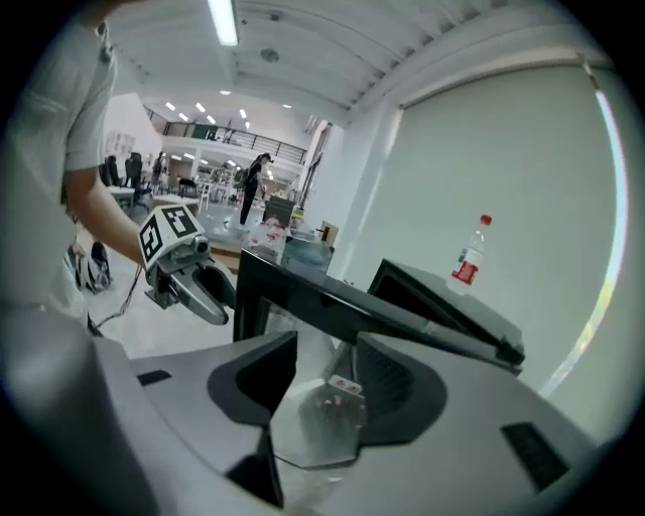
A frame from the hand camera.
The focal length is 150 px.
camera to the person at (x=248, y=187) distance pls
279 centimetres
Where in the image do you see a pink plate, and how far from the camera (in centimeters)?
not in view
